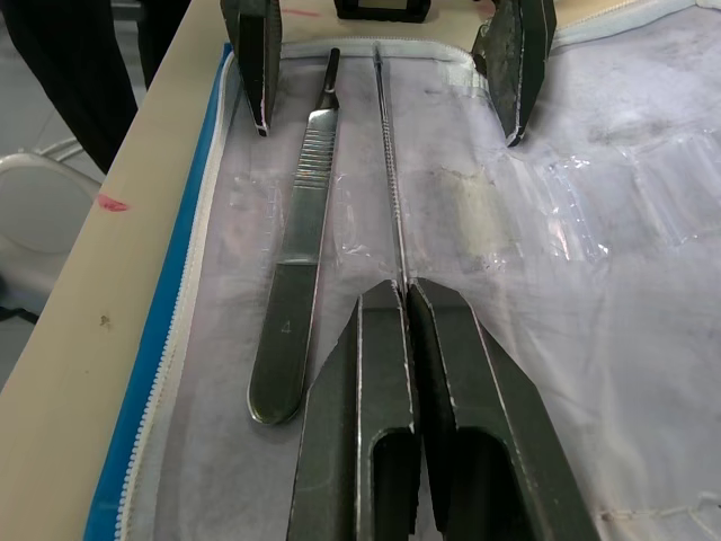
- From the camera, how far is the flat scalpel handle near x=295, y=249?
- 11.0 cm
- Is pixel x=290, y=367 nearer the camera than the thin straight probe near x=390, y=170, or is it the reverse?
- Pixel x=290, y=367
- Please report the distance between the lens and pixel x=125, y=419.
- 8.9 cm
